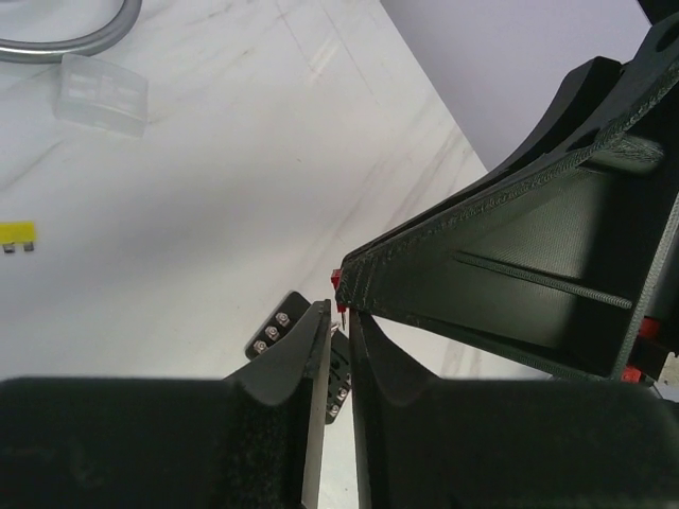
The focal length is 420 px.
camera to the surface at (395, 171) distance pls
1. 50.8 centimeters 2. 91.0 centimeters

1

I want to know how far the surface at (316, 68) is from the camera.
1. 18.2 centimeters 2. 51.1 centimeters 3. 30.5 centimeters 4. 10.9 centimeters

2

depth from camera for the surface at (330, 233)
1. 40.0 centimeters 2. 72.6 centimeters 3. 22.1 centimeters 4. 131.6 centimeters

1

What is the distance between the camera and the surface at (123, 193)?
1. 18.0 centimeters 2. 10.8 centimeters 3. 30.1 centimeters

3

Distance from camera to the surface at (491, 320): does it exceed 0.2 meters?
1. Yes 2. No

2

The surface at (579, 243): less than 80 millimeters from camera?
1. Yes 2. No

2

